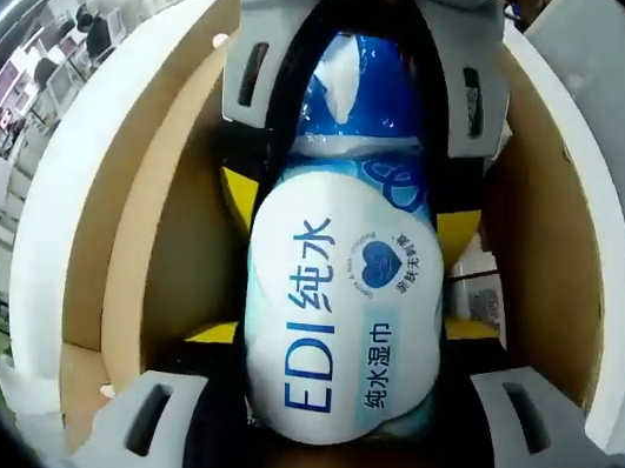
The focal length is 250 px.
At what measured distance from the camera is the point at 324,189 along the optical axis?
0.309 feet

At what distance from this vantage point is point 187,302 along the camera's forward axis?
0.09 meters

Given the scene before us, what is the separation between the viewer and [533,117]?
0.233 ft

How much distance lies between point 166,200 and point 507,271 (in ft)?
0.52

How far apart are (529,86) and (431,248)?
97 mm

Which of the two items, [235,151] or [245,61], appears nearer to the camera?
[245,61]

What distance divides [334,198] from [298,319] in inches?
1.83

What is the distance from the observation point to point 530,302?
0.257 feet

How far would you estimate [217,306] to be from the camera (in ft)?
0.34

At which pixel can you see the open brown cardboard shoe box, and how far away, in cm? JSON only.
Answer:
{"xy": [168, 211], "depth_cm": 7.7}

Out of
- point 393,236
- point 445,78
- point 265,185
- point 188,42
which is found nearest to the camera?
point 445,78

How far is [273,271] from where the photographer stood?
0.09 metres

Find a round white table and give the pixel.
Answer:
[65, 199]

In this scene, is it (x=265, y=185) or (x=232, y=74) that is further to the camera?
(x=265, y=185)

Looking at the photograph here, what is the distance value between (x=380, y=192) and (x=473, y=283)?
6.8cm

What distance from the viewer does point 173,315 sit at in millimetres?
77

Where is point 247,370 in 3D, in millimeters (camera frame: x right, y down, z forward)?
(-27, 56, 88)

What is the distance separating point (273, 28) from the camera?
6.5 cm

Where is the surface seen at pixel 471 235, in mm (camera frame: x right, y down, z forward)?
(69, 2, 92)
